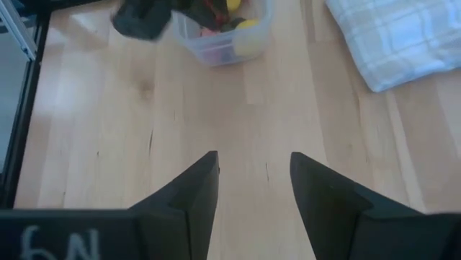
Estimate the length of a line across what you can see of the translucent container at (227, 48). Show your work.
Physical span: about 10.5 cm
Edges: (180, 42), (270, 25)
Span in the image = sqrt((270 - 180)^2 + (42 - 25)^2) = 92 px
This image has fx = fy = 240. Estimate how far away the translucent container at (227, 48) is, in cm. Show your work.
Distance = focal length * physical span / span in the image = 240 * 10.5 / 92 = 27.4 cm
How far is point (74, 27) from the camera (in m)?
0.441
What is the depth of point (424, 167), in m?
0.265
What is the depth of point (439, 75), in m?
0.288
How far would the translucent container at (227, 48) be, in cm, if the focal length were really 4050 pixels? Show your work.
Distance = focal length * physical span / span in the image = 4050 * 10.5 / 92 = 462.2 cm
